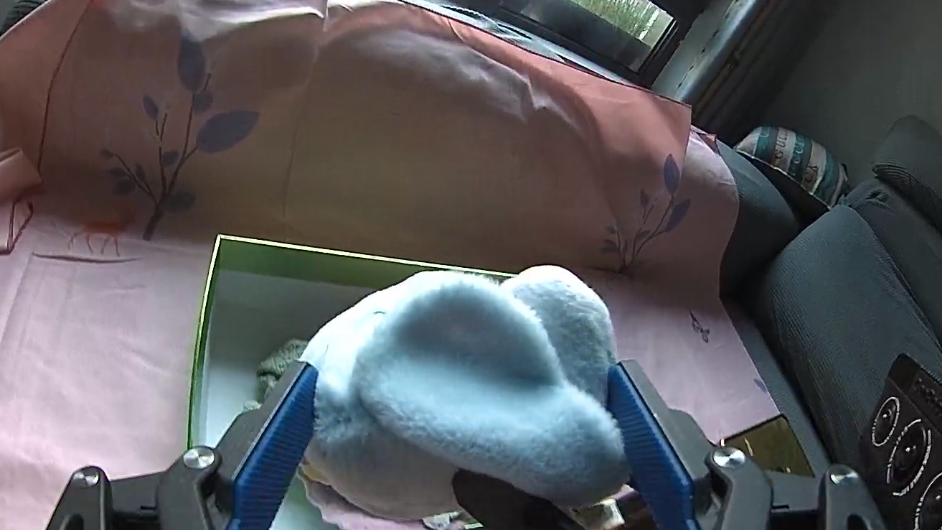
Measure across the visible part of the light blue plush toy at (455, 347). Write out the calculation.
True size ≈ 4.7 cm
Endpoints: (449, 272), (466, 468)
Size in pixels = √((466 - 449)² + (468 - 272)²) = 197 px
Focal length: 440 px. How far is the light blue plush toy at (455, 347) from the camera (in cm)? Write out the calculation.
Depth = focal length × true size / size in pixels = 440 × 4.7 / 197 = 10.5 cm
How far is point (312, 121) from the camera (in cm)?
38.0
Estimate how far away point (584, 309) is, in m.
0.115
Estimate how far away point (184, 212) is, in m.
0.359
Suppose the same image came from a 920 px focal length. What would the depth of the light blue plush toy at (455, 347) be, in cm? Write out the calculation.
Depth = focal length × true size / size in pixels = 920 × 4.7 / 197 = 21.9 cm
